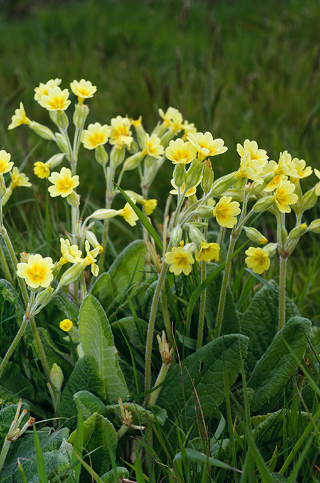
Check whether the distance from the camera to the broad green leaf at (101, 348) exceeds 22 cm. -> yes
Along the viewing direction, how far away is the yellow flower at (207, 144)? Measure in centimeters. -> 37.6 cm
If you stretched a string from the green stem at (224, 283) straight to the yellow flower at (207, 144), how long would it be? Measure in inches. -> 3.1 in
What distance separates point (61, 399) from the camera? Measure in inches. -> 16.2 in
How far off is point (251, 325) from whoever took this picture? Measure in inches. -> 17.8 in
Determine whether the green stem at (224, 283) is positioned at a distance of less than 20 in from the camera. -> yes
